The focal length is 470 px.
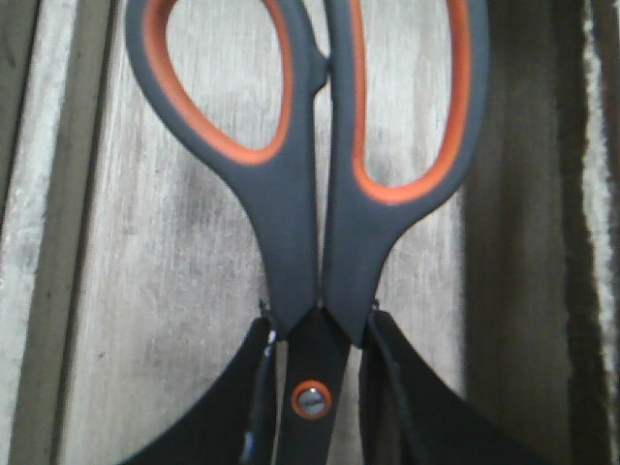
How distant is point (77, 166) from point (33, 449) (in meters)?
0.08

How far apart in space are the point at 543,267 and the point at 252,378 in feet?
0.31

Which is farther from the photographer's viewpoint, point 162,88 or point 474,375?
point 474,375

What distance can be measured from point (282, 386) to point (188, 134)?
0.222ft

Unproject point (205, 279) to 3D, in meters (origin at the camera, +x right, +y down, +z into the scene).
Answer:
(-0.039, 0.021, 0.172)

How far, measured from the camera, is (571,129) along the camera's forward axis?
11.6cm

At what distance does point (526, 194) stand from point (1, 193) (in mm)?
159

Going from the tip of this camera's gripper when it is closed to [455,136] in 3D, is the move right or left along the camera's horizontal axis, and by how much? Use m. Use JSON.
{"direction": "right", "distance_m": 0.031}

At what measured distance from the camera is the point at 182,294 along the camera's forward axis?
0.17 m

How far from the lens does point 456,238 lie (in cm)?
19.6

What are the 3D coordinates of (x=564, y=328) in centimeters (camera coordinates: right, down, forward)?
(6.2, 2.6, 11.9)

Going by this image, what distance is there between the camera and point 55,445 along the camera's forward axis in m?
0.15

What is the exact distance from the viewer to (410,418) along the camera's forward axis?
73 mm

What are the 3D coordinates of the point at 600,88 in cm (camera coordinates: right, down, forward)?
(6.4, -3.0, 10.7)

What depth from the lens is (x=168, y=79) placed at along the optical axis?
0.10m

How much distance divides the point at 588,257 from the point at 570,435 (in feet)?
0.14

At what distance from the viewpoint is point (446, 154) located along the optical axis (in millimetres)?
106

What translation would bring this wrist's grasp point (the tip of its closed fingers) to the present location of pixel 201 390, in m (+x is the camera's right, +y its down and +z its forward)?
(-0.040, 0.026, 0.048)

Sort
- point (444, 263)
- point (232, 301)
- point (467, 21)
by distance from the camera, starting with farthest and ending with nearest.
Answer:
point (444, 263), point (232, 301), point (467, 21)

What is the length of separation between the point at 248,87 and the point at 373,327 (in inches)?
4.67

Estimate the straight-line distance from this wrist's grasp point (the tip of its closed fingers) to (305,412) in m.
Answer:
0.02

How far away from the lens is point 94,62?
0.16 metres

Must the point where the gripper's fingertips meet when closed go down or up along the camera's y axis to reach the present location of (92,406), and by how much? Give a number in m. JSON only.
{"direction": "down", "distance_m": 0.028}

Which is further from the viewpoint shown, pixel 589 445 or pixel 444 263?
pixel 444 263

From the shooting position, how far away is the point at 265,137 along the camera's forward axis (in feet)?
0.61

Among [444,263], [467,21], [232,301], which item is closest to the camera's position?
[467,21]

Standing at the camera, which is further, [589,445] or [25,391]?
[25,391]
